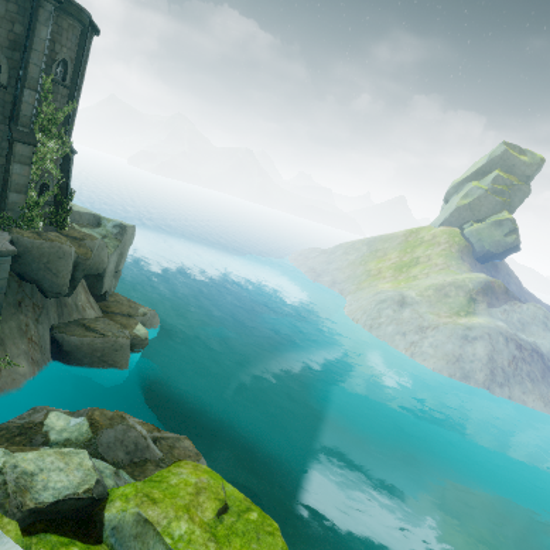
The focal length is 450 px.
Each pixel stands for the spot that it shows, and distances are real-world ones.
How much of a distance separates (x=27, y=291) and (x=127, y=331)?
562 cm

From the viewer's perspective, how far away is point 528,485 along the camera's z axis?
31.6 meters

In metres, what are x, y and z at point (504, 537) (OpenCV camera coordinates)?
(13.32, 15.65, 28.27)

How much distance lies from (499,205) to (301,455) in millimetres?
50293

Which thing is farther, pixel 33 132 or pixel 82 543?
pixel 33 132

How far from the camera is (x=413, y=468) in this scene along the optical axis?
106 feet

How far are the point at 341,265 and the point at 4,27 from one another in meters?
57.0

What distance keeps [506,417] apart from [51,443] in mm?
35200

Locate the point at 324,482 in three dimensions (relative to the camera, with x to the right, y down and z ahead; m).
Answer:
(3.20, 14.20, 30.98)

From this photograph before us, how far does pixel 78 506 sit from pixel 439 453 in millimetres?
30087

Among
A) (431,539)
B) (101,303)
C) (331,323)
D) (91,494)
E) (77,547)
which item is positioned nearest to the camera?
(77,547)

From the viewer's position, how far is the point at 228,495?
420 inches

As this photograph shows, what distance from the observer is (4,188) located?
701 inches

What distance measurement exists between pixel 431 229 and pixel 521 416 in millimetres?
36309

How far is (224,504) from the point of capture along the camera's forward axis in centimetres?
1001

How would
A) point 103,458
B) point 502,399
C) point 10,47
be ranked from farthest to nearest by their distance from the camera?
point 502,399
point 10,47
point 103,458

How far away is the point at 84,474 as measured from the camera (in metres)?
9.37

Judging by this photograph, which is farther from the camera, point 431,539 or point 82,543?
point 431,539

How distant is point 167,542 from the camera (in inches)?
335

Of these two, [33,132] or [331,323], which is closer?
[33,132]

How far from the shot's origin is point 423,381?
38.3m

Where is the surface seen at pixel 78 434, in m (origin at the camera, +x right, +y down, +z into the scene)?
(-5.57, 4.54, 12.01)

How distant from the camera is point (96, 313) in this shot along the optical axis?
23.1 m
